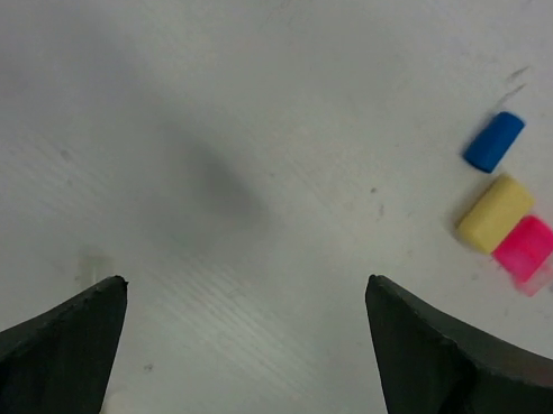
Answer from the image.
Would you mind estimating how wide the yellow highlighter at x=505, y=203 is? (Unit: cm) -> Probably around 2.4 cm.
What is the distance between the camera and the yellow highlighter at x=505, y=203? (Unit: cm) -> It's 23.2 cm away.
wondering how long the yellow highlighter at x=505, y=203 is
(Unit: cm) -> 4.2 cm end to end.
